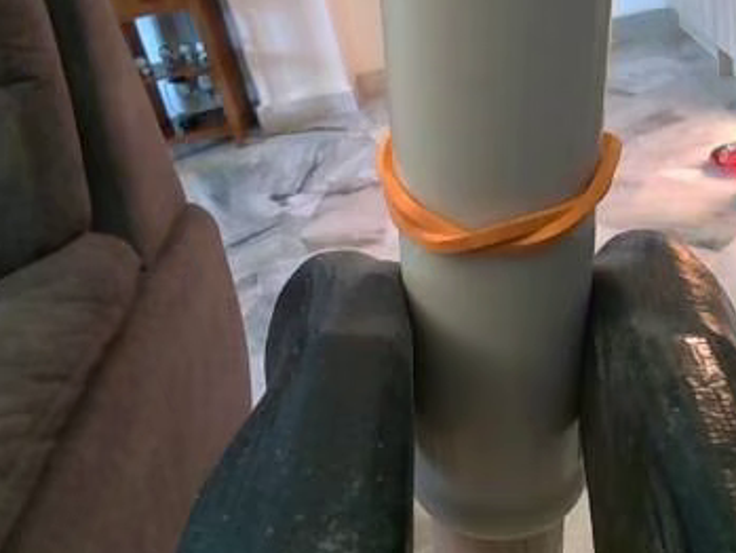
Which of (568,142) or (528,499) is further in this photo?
(528,499)

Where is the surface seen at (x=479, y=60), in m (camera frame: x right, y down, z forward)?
(0.009, -0.018, 0.070)

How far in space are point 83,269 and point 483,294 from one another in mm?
885

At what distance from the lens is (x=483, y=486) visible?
0.324 ft

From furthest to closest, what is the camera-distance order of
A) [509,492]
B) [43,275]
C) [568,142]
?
[43,275] → [509,492] → [568,142]

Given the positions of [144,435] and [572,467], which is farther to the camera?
[144,435]

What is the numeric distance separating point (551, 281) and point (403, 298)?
1.6cm

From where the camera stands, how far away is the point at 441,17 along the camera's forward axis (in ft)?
0.228

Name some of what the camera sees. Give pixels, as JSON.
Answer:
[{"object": "orange rubber band", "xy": [462, 239]}]

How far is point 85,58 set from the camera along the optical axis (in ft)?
3.287

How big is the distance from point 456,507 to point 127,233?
95.5 cm

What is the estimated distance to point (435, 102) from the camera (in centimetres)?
7.4

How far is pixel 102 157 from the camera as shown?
1.005 meters

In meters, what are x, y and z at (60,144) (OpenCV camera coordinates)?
(-0.328, -0.142, 0.940)

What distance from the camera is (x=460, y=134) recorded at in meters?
0.074

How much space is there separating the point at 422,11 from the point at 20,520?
66.6 cm

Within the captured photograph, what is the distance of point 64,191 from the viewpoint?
3.097ft

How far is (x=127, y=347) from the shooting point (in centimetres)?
90.8
